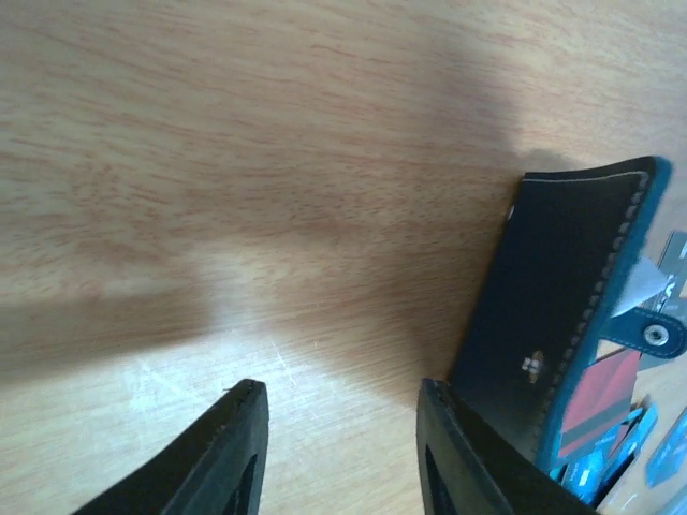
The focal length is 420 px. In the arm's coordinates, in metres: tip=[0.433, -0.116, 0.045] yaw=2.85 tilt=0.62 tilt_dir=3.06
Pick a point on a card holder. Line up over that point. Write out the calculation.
Card holder: pixel (571, 244)
Spot straight below the gripper: (281, 344)
Offset right in the picture ≈ 0.078 m
Offset up in the picture ≈ 0.025 m
Picture right, in the arm's axes = (cos(yaw), sin(yaw)) = (cos(2.85), sin(2.85)) = (-0.958, 0.287)
Picture up, in the arm's axes = (-sin(yaw), cos(yaw)) = (-0.287, -0.958)
Move = offset right × picture right + offset up × picture up = 0.078 × (-0.958, 0.287) + 0.025 × (-0.287, -0.958) = (-0.082, -0.002) m
Goal = tip + move = (0.433, -0.116) + (-0.082, -0.002) = (0.351, -0.118) m
Distance to move = √((-0.082)² + (-0.002)²) = 0.082 m
Lined up before moving (within 0.02 m)? 0.082 ≥ 0.02, so no
